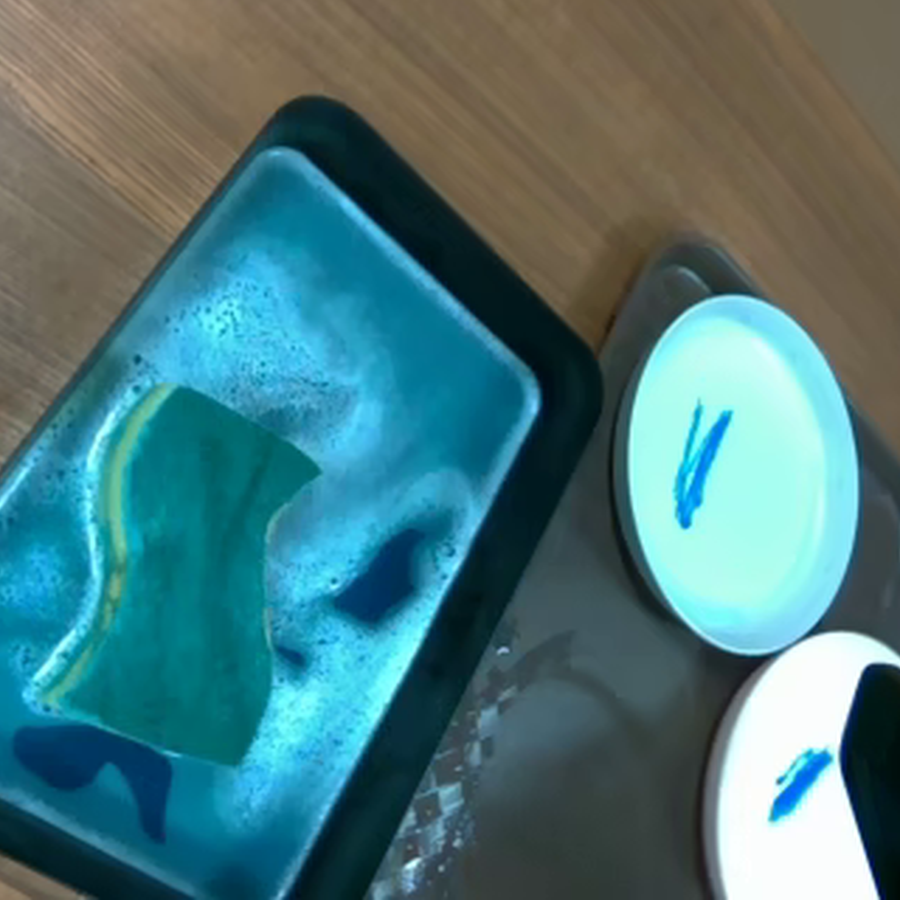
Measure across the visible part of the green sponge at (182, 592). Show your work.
True size ≈ 11.8 cm
Edge pixels: (139, 738), (235, 415)
Size in pixels = sqrt((235 - 139)^2 + (738 - 415)^2) = 337 px
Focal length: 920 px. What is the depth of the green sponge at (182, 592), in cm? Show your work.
Distance = focal length * true size / size in pixels = 920 * 11.8 / 337 = 32.2 cm
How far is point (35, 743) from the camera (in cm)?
29.6
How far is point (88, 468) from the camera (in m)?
0.314
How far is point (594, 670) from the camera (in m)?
0.428
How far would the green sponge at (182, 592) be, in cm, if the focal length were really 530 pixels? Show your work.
Distance = focal length * true size / size in pixels = 530 * 11.8 / 337 = 18.6 cm
